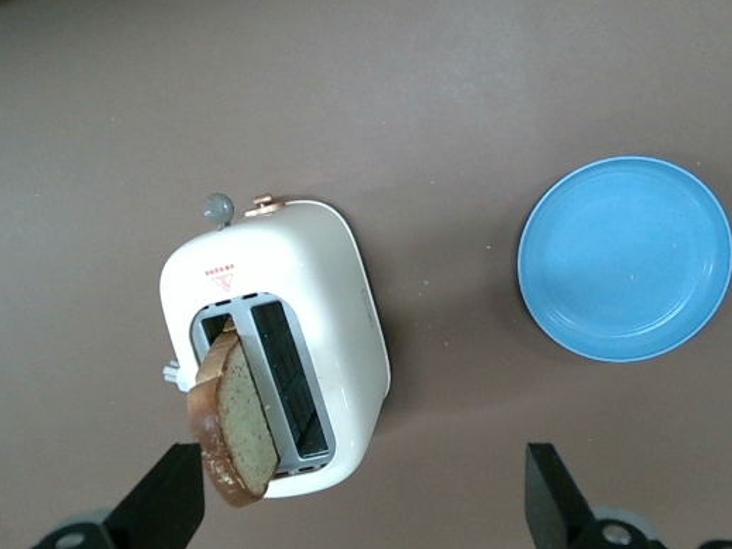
Question: The blue plate @ (626, 249) lands on which side, right or left, if the image is flipped top-to-bottom?
Answer: Right.

Question: To keep a napkin apart from the blue plate @ (626, 249), which side of the photo, right or left, should it be placed on?
Answer: Left.

